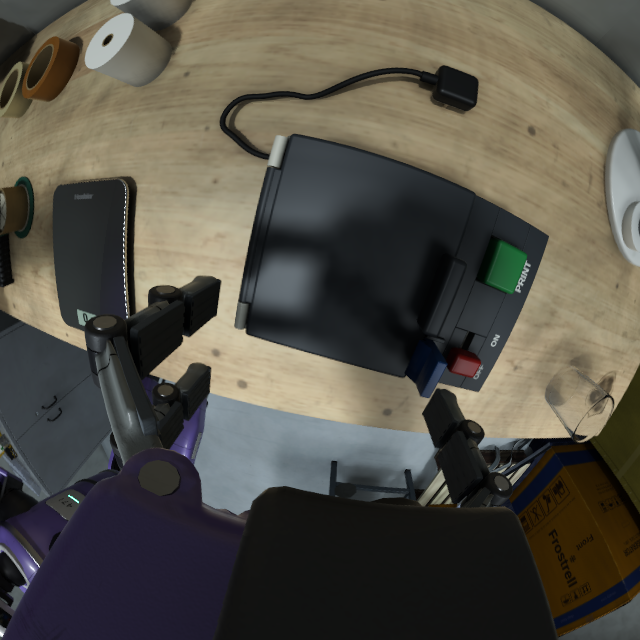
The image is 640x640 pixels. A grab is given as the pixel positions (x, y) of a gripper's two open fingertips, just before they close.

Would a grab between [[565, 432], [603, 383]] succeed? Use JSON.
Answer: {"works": true}

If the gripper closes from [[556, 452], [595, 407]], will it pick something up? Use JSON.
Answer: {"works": false, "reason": "finger_hits_object"}

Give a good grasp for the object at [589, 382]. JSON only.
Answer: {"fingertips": [[562, 431], [603, 383]]}

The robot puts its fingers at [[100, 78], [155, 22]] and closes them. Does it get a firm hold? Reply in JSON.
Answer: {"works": true}

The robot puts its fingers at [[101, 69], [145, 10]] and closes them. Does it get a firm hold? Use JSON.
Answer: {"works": false, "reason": "blocked"}

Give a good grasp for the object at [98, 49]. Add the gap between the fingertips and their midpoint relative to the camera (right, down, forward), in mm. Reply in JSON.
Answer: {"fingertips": [[101, 81], [150, 19]], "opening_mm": 90, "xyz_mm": [-215, -297, 147]}

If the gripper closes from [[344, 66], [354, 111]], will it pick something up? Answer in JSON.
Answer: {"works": true}

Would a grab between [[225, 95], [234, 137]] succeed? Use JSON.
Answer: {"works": false, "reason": "finger_hits_object"}

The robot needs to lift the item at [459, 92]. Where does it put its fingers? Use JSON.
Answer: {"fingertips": [[342, 76], [347, 103]]}

